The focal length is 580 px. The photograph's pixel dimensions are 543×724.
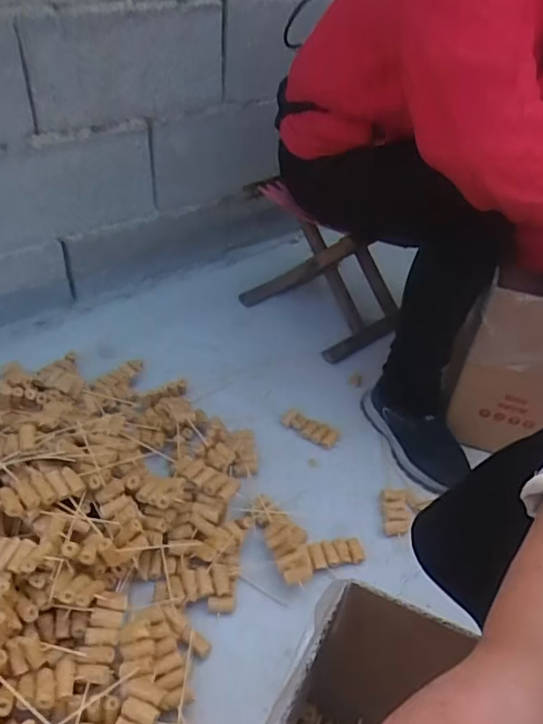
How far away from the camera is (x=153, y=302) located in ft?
4.449

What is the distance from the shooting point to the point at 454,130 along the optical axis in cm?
72.4

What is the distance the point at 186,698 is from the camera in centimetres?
66.3

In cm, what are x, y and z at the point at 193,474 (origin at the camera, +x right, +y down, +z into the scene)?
(-11.5, 16.7, 85.3)

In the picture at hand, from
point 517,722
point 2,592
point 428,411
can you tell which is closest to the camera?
point 517,722

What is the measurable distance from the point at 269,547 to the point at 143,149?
2.731 ft

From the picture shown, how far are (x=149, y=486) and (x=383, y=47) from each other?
25.06 inches

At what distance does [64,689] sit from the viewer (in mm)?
643

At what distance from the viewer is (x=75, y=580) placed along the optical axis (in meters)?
0.699

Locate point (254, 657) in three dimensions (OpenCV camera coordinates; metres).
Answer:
(-0.022, 0.374, 0.731)

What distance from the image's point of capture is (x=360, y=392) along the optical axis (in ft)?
3.662

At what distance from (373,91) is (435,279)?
1.604ft

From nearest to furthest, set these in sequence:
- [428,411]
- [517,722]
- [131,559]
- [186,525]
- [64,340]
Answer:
[517,722] → [131,559] → [186,525] → [428,411] → [64,340]

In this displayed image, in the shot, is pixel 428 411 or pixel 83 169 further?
pixel 83 169

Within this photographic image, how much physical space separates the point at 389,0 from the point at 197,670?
2.493ft

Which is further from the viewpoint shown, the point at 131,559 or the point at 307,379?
the point at 307,379

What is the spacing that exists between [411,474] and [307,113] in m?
0.627

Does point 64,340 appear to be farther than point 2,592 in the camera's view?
Yes

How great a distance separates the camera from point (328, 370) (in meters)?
1.158

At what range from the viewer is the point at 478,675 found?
27.0 cm

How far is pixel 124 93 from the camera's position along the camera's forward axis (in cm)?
109.6

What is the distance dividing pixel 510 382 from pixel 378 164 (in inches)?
16.51

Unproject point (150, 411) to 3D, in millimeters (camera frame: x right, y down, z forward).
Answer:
(-216, 89, 1033)
